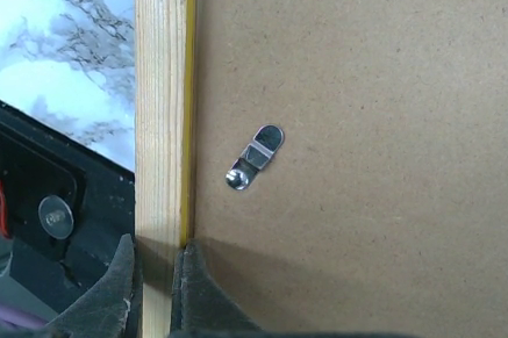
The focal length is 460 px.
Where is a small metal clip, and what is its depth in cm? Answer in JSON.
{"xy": [257, 146], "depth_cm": 14.5}
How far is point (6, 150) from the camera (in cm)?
30.9
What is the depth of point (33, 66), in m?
0.29
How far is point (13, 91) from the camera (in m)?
0.30
